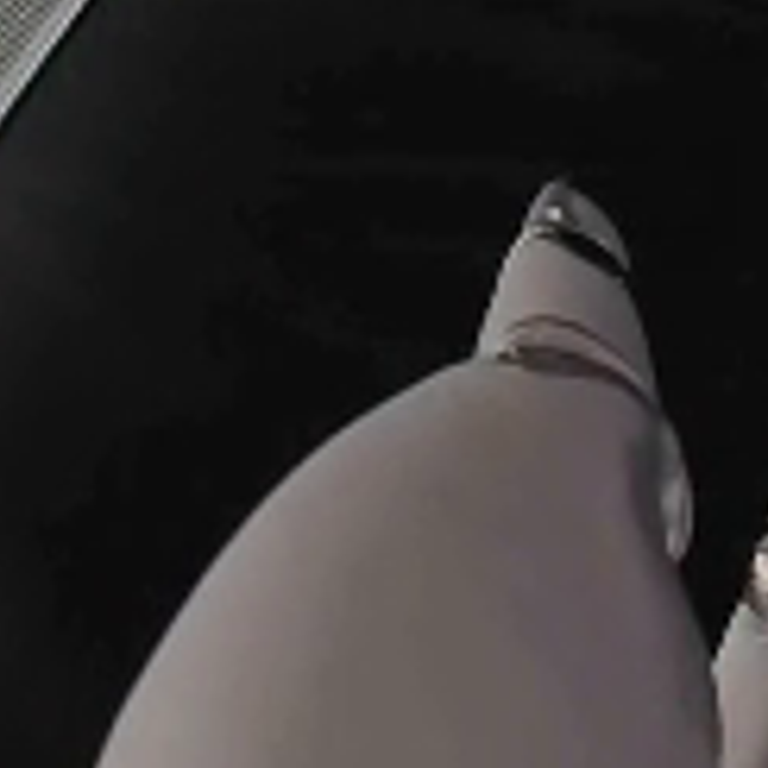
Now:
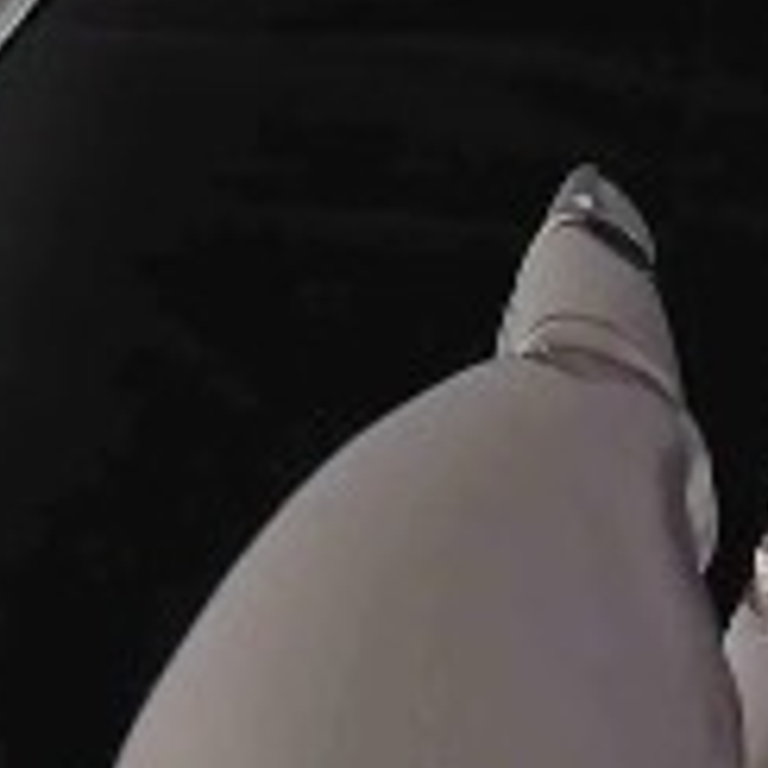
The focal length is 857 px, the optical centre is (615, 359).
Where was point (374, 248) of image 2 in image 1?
[469, 188]
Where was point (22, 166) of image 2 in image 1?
[107, 126]
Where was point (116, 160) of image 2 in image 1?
[203, 114]
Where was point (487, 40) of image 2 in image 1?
out of view
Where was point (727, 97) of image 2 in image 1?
out of view
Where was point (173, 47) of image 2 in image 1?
out of view
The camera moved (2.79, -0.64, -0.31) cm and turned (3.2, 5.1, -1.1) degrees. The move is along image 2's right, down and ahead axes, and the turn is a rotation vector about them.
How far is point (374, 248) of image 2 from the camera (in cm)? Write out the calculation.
Same point in image 1: (469, 188)
Lens distortion: too large to triangulate
Depth by eye ≈ 99.9 cm
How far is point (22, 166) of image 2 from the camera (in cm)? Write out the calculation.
Same point in image 1: (107, 126)
Lens distortion: too large to triangulate
Depth by eye ≈ 117.0 cm
